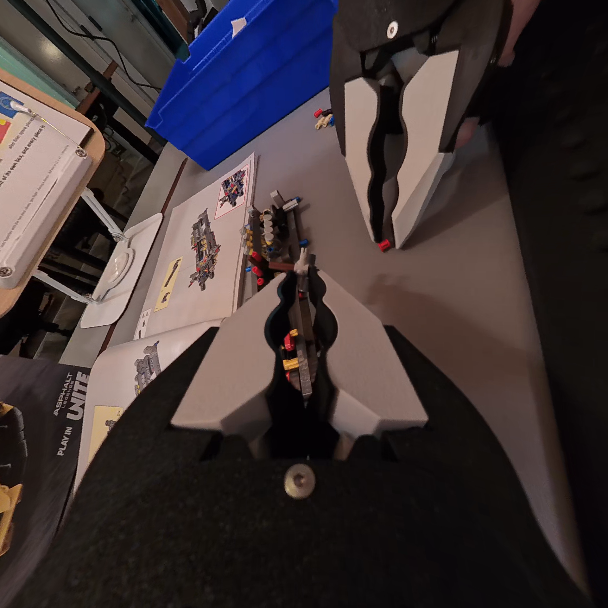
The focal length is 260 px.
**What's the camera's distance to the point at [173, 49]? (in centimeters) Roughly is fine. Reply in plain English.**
It's 442 centimetres away.

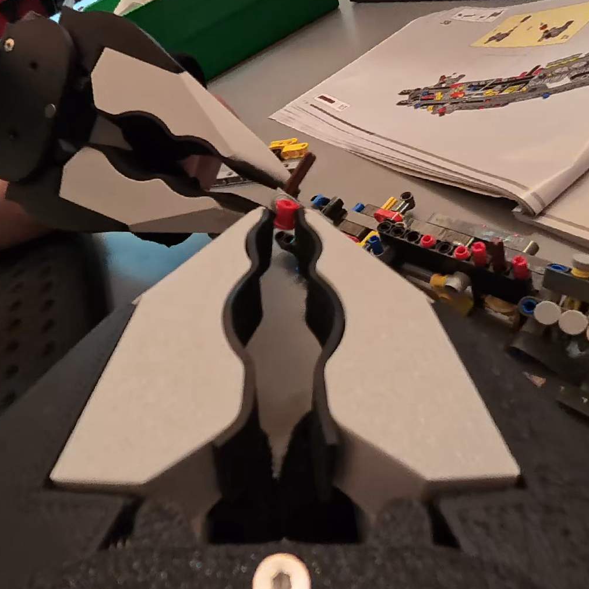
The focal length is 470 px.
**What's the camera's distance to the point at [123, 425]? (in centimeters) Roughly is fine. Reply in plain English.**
It's 7 centimetres away.

